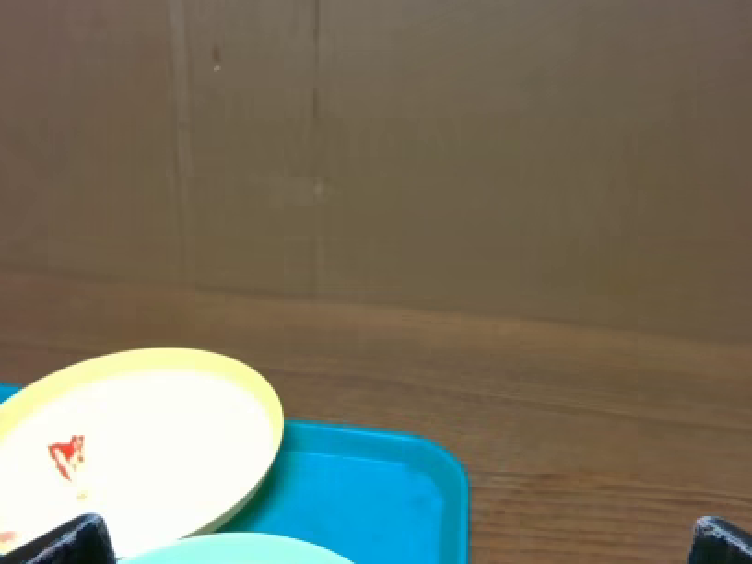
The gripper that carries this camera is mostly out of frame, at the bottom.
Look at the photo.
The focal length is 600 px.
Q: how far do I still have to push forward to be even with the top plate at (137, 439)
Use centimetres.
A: Something like 26 centimetres.
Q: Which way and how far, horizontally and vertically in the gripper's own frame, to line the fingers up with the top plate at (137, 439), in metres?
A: Move 0.17 metres left and 0.16 metres down.
